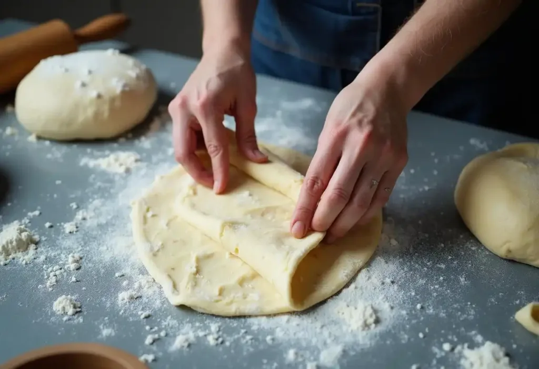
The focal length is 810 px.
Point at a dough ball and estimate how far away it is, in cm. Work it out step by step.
Pixel: (85, 95)
Edge pixels: (15, 105), (156, 86)
Apparent size = sqrt((156 - 15)^2 + (105 - 86)^2) = 142 px
Real size: about 19.1 cm
Distance = focal length * real size / apparent size = 810 * 19.1 / 142 = 109.0 cm
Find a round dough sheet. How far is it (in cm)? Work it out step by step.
Pixel: (228, 272)
Edge pixels: (136, 244), (356, 272)
Apparent size = sqrt((356 - 136)^2 + (272 - 244)^2) = 222 px
Real size: about 24.2 cm
Distance = focal length * real size / apparent size = 810 * 24.2 / 222 = 88.3 cm
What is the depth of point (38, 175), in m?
1.030
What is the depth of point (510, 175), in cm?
91.5
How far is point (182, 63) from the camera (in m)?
1.287
